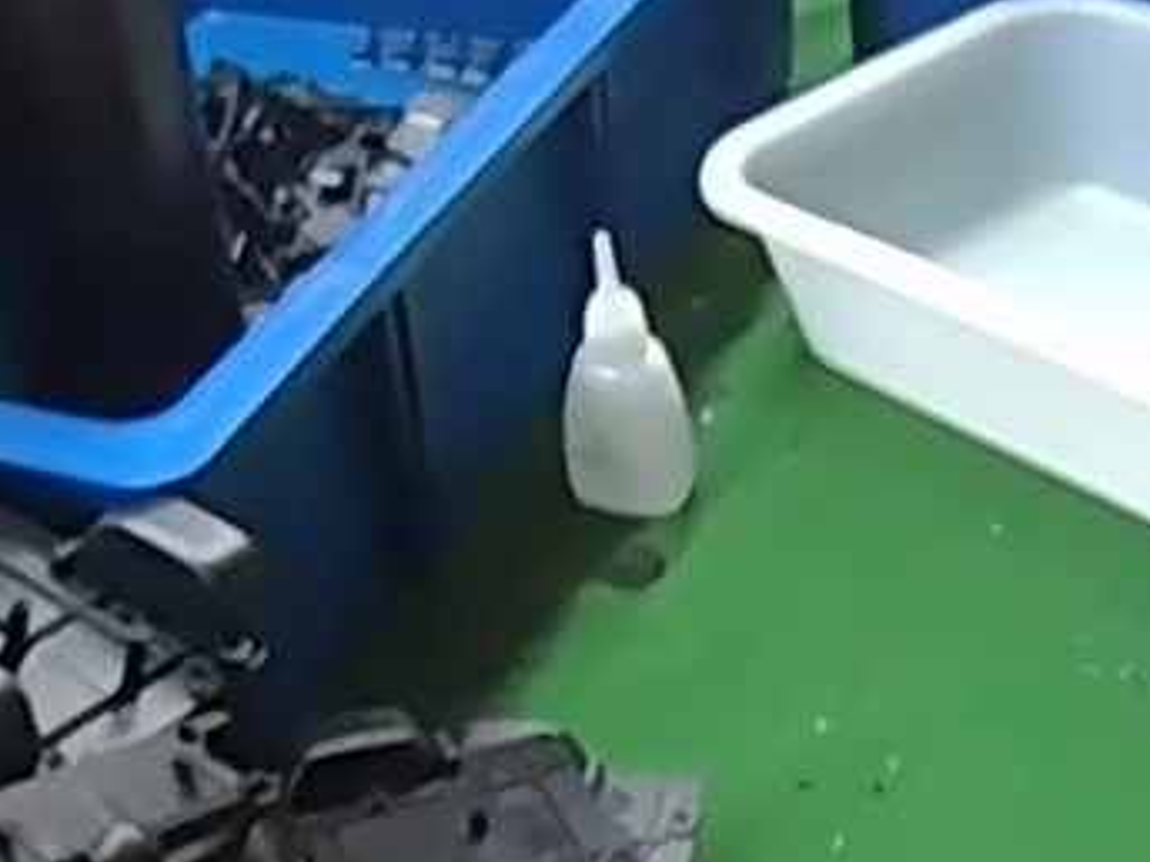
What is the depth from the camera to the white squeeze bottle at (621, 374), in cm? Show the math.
Edge pixels: (605, 229), (637, 519)
True size across the line of sight ≈ 8.0 cm
Size in the image = √((637 − 605)² + (519 − 229)²) = 292 px
Focal length ≈ 2050 px
Distance = focal length × true size / size in the image = 2050 × 8.0 / 292 = 56.2 cm
